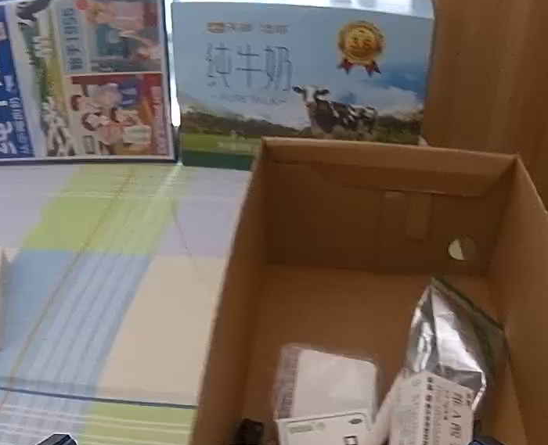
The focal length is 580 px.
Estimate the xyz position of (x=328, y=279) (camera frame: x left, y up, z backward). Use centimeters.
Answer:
(-4.8, -5.0, -51.6)

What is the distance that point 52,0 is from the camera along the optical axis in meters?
0.577

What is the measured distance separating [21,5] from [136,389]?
0.441m

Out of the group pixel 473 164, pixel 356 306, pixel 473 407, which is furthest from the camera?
pixel 356 306

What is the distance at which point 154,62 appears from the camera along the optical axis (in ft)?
2.032

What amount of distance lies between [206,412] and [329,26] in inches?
16.62

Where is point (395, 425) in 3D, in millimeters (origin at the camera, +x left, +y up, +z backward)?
(-68, -111, -306)

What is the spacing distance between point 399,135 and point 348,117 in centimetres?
5.7

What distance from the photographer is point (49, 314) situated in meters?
0.483

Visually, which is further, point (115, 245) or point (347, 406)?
point (115, 245)

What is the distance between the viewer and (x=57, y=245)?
1.849ft

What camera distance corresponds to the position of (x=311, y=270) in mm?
525

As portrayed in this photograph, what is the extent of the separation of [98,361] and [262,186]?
0.628 feet

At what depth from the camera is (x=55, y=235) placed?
0.580m

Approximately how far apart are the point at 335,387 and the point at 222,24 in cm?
39.2

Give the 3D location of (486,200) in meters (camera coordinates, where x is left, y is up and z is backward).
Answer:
(-0.177, 0.021, -0.469)

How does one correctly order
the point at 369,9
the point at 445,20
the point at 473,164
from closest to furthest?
the point at 473,164 < the point at 369,9 < the point at 445,20

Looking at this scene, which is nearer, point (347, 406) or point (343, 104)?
point (347, 406)

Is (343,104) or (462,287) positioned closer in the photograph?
(462,287)

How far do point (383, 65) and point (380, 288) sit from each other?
230 mm

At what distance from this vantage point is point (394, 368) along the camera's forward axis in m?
0.433

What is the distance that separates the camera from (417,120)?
60.0 centimetres

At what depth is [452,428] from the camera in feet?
0.967
